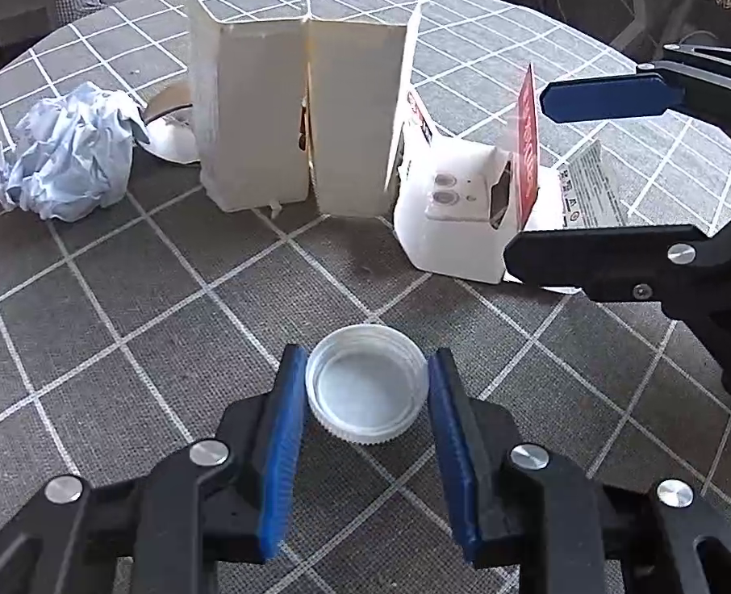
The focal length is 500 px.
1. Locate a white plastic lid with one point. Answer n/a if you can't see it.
(367, 383)
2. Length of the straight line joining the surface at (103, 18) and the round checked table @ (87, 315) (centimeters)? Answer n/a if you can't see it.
~22.6 cm
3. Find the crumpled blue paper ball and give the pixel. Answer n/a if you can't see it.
(68, 159)
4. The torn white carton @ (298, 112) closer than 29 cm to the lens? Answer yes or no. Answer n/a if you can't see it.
yes
